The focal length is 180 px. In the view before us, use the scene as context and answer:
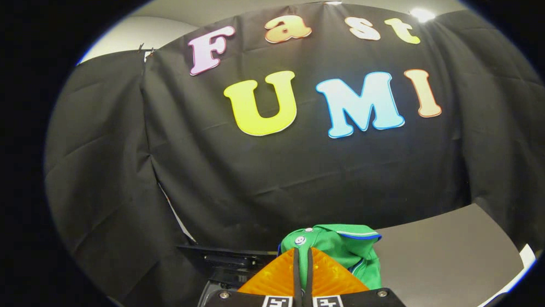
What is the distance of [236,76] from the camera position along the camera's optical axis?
77.6 centimetres

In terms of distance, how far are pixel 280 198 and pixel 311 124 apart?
0.41m

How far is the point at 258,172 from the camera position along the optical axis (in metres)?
0.82

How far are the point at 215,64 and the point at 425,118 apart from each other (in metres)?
1.06

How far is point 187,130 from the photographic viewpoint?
31.42 inches

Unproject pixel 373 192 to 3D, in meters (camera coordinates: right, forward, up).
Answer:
(0.473, 0.730, -0.206)

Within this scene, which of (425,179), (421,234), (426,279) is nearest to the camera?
(426,279)

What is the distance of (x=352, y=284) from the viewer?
0.216 feet

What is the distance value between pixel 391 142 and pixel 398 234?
0.57 meters

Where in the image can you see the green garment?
[343,246]

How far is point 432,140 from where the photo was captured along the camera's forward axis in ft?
1.99

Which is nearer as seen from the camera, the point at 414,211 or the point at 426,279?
the point at 426,279

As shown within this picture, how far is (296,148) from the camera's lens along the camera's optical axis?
2.598 ft

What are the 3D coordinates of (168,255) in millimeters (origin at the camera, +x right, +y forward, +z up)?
(-557, 632, -533)

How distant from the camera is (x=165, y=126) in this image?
776mm

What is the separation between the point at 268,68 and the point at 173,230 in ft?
3.27

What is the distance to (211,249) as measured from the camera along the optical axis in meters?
0.36

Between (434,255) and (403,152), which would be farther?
(403,152)
